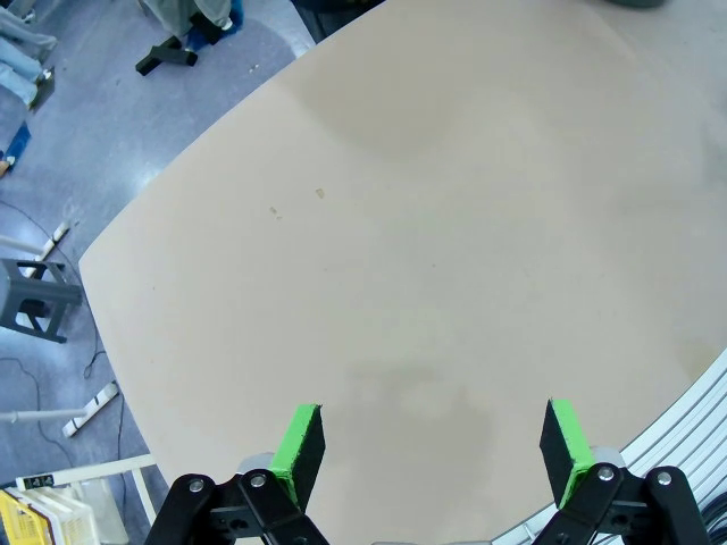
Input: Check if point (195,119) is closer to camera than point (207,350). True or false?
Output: false
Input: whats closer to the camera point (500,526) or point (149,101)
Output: point (500,526)
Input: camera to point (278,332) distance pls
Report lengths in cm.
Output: 43 cm
